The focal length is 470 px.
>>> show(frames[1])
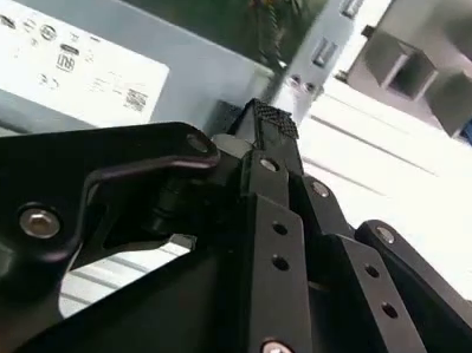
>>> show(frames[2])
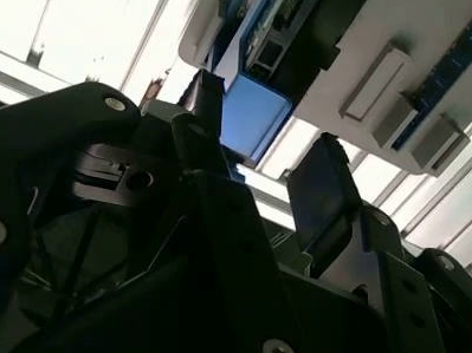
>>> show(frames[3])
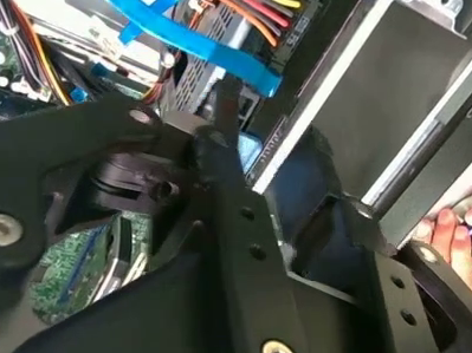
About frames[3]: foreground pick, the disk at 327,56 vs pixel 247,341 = pixel 247,341
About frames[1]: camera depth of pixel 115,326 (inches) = 2.7
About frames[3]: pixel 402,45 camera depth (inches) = 9.3
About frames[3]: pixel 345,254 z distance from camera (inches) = 4.4
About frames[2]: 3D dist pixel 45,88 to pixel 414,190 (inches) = 11.4
